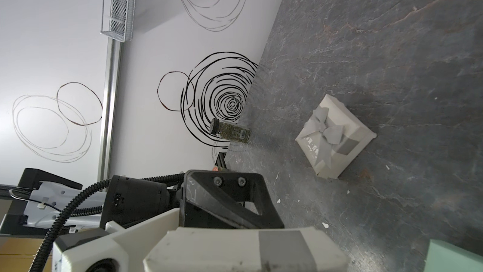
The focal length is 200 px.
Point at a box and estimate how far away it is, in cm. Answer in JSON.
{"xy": [340, 151], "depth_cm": 23.7}
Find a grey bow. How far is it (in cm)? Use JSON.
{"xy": [332, 133], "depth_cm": 23.7}
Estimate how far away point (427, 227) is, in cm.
17.7
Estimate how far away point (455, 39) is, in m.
0.183
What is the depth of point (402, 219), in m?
0.195
